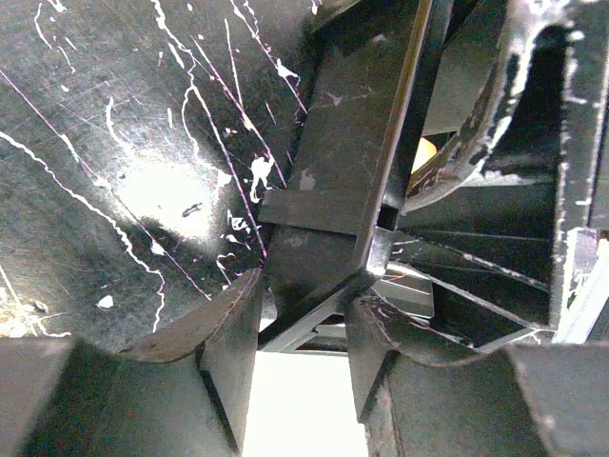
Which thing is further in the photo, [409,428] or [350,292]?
[350,292]

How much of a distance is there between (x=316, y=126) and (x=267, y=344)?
0.308 ft

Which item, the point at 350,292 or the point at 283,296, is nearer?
the point at 350,292

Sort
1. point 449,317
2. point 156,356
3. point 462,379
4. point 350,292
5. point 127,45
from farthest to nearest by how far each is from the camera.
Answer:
point 449,317 → point 127,45 → point 350,292 → point 156,356 → point 462,379

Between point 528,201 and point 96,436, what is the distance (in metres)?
0.10

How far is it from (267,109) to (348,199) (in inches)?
2.89

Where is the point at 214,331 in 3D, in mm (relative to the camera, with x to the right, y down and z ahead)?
(-21, 23, 85)

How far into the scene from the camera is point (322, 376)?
0.20 m

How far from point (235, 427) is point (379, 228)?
6.9 centimetres

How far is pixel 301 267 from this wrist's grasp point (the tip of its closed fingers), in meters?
0.01

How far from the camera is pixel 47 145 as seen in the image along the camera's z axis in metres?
0.12

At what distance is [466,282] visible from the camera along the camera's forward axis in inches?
5.12

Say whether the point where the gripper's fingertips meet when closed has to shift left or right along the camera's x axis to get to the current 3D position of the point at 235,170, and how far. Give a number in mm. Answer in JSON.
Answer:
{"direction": "left", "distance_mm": 29}

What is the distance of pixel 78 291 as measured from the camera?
134 millimetres

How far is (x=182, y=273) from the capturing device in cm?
15.3

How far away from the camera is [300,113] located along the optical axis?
17.6 centimetres

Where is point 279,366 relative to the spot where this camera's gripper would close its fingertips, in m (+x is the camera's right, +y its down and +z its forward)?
(-0.011, 0.047, 0.033)

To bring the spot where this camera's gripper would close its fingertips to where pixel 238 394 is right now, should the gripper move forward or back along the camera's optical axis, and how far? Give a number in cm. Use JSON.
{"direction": "back", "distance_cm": 4.3}

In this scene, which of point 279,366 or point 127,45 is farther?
point 279,366

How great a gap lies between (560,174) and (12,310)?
161mm

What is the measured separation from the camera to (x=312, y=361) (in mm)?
193

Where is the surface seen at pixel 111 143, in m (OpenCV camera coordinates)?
(-0.071, -0.033, 0.135)

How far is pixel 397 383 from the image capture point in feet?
0.22

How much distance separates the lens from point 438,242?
0.12m

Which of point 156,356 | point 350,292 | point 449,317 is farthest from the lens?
point 449,317

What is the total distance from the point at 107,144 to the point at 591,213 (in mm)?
146

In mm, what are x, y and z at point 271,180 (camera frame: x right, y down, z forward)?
(-16, -24, 171)
